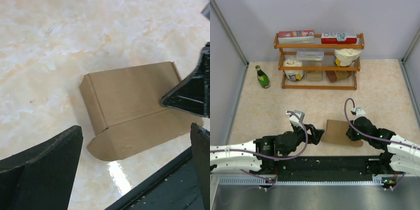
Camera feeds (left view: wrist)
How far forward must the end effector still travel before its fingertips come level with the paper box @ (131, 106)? approximately 0.125 meters
